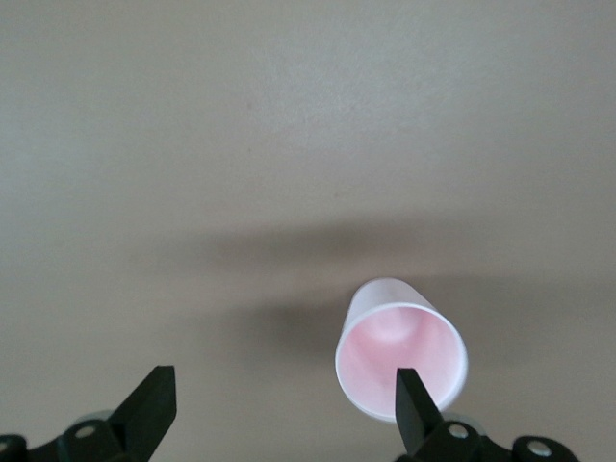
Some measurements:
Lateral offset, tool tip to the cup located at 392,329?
The left/right displacement of the cup located at 392,329 relative to the tool tip is 7.0cm to the right.
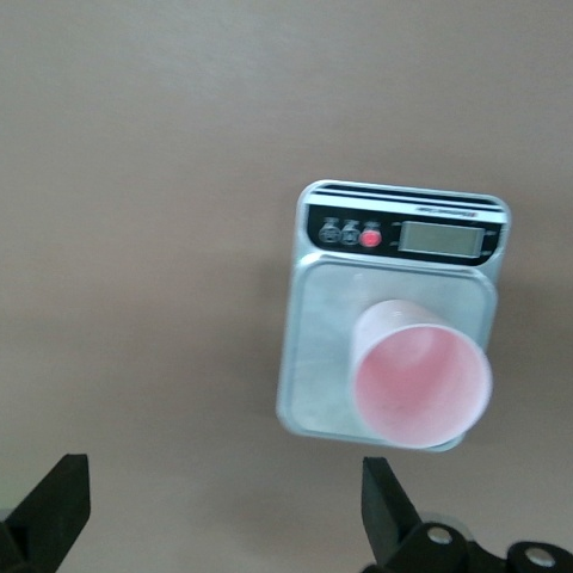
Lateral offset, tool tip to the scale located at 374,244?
The left/right displacement of the scale located at 374,244 relative to the tool tip is 9.3cm to the right.
